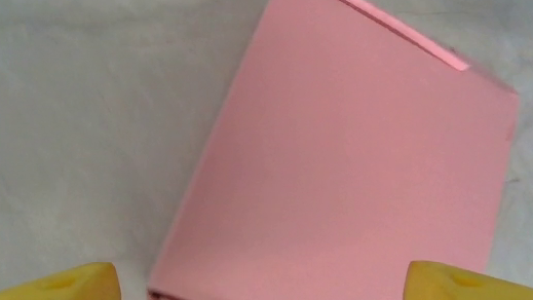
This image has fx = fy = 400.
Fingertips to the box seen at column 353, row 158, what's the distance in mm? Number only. 91
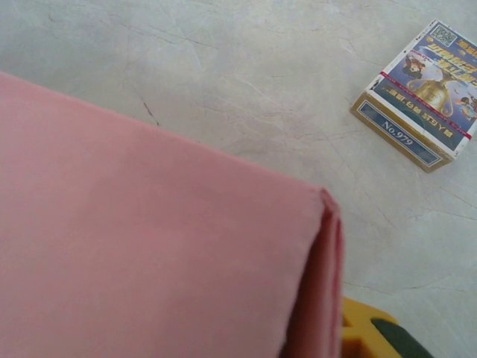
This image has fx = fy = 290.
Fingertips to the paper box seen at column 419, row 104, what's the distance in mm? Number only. 144
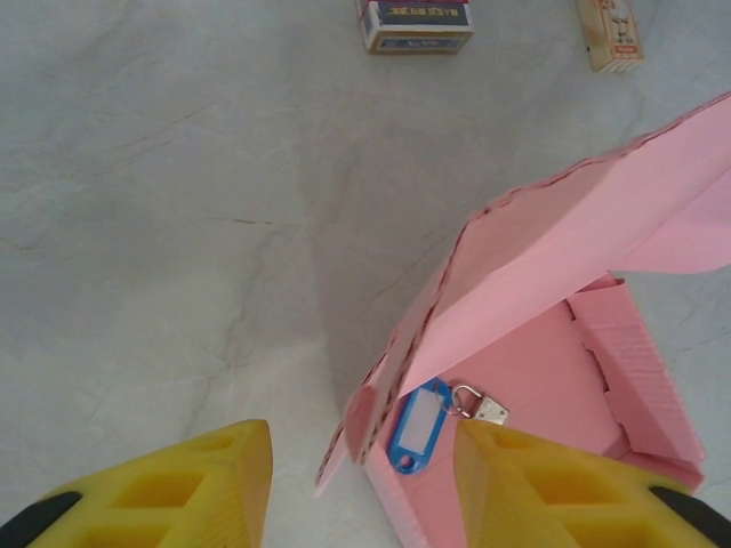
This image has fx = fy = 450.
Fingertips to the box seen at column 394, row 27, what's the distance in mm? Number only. 219
